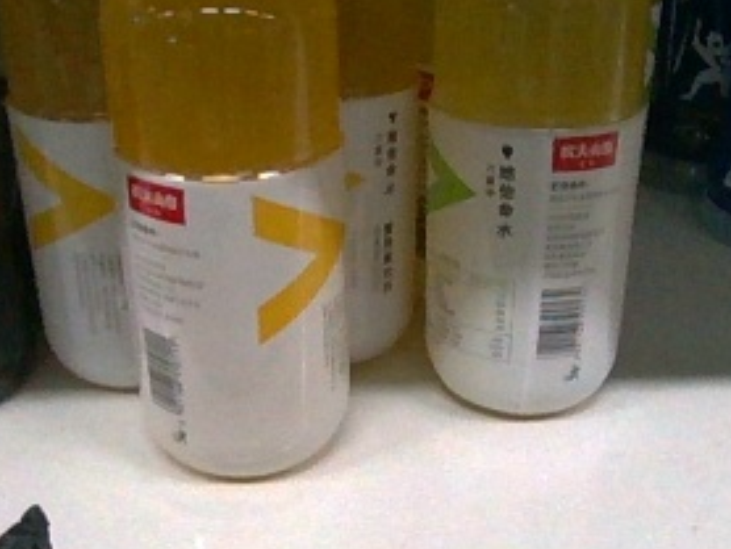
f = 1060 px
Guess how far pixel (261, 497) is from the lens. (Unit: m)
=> Roughly 0.307 meters
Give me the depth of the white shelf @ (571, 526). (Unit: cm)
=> Roughly 29.9 centimeters
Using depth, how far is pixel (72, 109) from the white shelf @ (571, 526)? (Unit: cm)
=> Roughly 18.8 centimeters
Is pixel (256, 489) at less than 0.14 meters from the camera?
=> No
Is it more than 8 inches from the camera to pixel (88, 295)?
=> Yes
